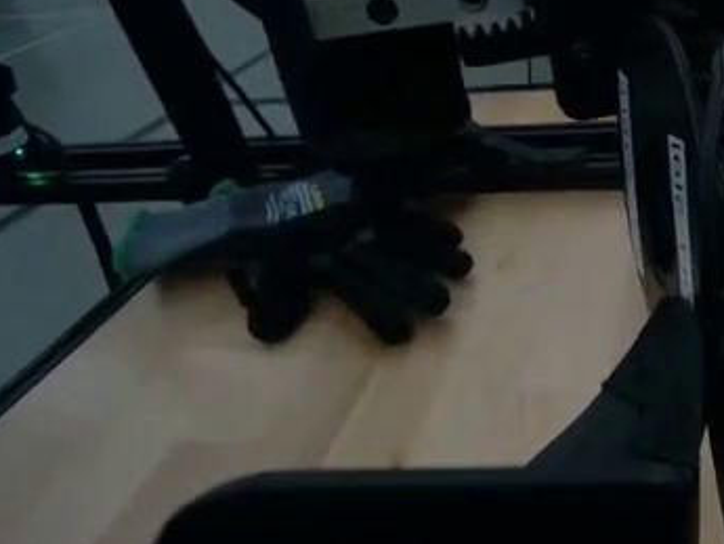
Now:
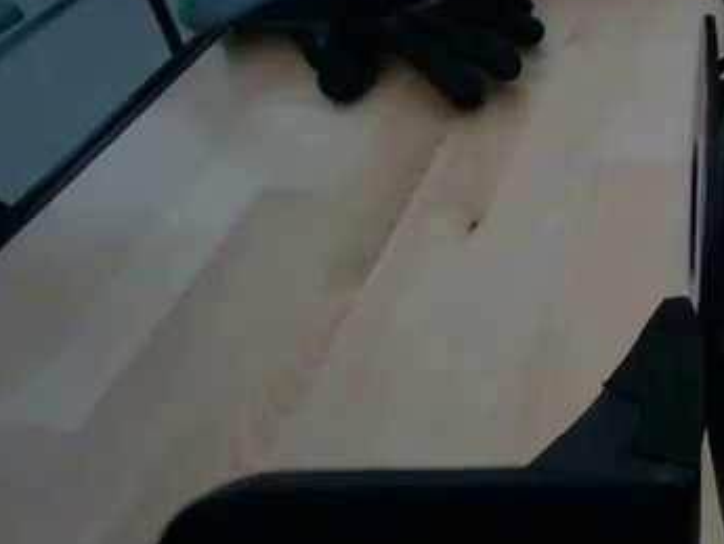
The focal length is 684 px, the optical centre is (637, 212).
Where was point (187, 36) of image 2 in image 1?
[122, 278]
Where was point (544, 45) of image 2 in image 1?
[473, 274]
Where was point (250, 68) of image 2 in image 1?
[180, 310]
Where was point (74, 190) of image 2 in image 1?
out of view
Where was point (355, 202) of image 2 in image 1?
[275, 451]
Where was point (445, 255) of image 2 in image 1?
hidden
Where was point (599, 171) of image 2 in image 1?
[524, 403]
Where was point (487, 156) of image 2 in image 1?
[414, 393]
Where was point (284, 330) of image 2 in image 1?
out of view
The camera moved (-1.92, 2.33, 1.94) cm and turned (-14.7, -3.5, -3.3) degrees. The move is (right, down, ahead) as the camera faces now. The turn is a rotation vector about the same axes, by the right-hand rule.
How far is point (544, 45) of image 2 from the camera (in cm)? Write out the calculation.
In image 1: (473, 274)
Lens distortion: small
Without the rotation = (473, 274) rotated by (14.7, 3.5, 3.3) degrees = (517, 89)
Disparity in y = 89 - 45 = 44 px
Pixels from centre = 89 - 212 = -123 px
Depth = (focal length * move down - pixels from centre * move ahead) / disparity = (684 * 2.33 - (-123) * 1.94) / 44 = (1593.72 - (-238.62)) / 44 = 1832.34 / 44 = 41.6 cm
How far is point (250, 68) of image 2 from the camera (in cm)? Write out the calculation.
In image 1: (180, 310)
Lens distortion: small
Without the rotation = (180, 310) rotated by (14.7, 3.5, 3.3) degrees = (238, 109)
Disparity in y = 109 - 68 = 41 px
Pixels from centre = 109 - 212 = -103 px
Depth = (focal length * move down - pixels from centre * move ahead) / disparity = (684 * 2.33 - (-103) * 1.94) / 41 = (1593.72 - (-199.82)) / 41 = 1793.54 / 41 = 43.7 cm
